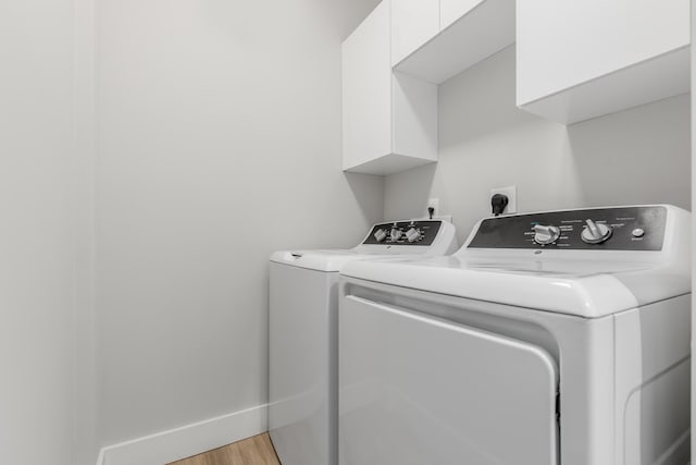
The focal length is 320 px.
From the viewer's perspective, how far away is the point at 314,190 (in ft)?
5.71

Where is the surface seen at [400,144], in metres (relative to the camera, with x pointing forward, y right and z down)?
(1.50, 0.24, -0.41)

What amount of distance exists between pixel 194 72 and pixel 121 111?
0.35m

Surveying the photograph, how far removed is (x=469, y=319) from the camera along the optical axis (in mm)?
543

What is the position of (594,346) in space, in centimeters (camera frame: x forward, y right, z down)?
(38, 29, 13)

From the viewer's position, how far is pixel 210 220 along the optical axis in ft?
4.81

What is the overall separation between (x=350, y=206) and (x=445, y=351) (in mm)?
1368

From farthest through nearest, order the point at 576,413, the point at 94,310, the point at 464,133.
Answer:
the point at 464,133
the point at 94,310
the point at 576,413

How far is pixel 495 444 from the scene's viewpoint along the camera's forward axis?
47 cm

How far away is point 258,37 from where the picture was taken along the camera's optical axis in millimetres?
1597

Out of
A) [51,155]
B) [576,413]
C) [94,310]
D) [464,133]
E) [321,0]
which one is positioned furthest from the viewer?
[321,0]

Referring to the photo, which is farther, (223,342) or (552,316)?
(223,342)

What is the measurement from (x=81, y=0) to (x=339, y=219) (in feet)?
4.28

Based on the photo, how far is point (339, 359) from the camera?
2.88ft

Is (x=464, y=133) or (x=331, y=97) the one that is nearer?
(x=464, y=133)

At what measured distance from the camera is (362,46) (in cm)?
166

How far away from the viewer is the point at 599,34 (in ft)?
2.52

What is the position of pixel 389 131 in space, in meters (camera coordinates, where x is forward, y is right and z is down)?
(1.47, 0.19, -0.46)

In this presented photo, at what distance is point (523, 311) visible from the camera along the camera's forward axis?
444 mm

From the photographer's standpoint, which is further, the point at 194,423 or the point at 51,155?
the point at 194,423

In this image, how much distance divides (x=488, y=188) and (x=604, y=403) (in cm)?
109

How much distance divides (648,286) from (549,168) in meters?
0.78

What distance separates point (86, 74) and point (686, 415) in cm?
179
